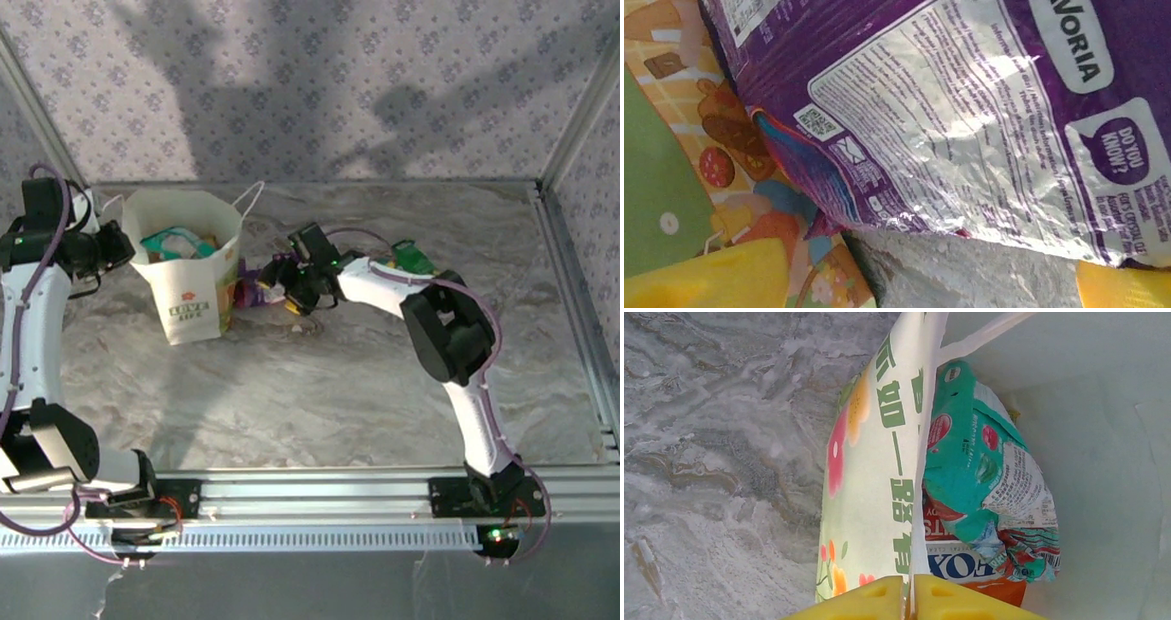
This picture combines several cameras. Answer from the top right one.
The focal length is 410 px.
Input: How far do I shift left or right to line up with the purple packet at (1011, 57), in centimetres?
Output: Right by 1.3 centimetres
